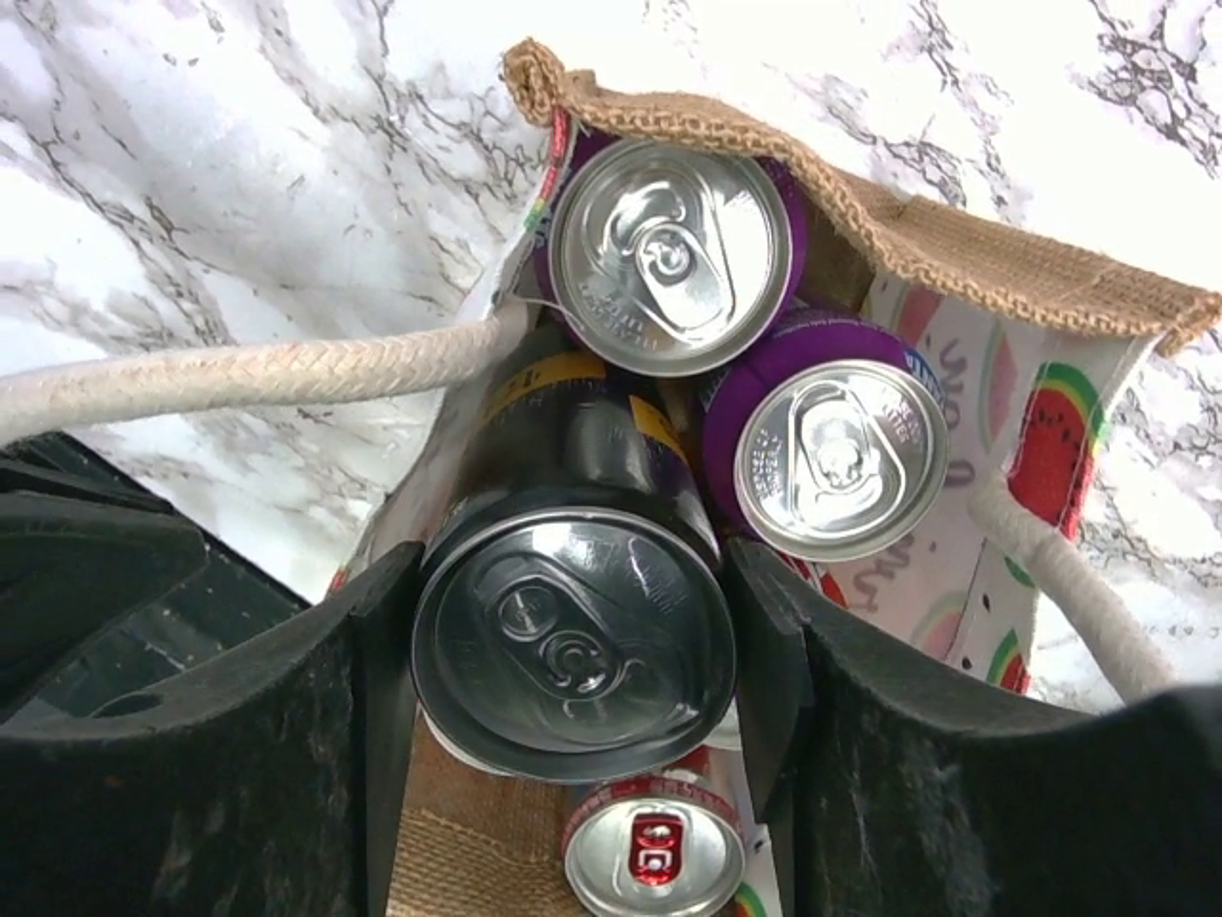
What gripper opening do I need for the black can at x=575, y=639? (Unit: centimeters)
Somewhere near 4.5 cm.
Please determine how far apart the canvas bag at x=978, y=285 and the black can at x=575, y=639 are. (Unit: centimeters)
roughly 9.2 cm
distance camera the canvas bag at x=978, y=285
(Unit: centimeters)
It's 13.1 cm away.
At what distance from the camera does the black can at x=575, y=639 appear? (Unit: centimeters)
Around 11.5 cm.
